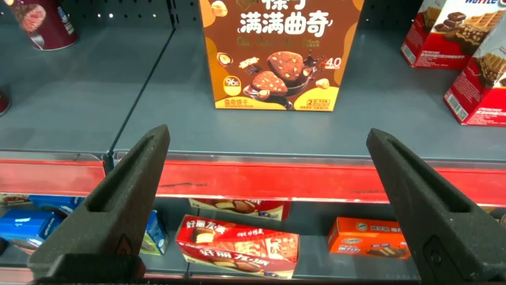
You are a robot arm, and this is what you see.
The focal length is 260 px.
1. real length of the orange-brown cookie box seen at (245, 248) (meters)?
0.242 m or so.
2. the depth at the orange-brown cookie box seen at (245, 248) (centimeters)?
Estimated at 50.6 cm.
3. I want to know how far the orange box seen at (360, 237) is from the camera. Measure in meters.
Close to 0.541 m.
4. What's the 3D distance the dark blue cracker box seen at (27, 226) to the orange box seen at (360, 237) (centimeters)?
68.3 cm or so.
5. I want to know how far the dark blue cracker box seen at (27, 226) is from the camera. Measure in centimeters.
It's about 51.8 cm away.
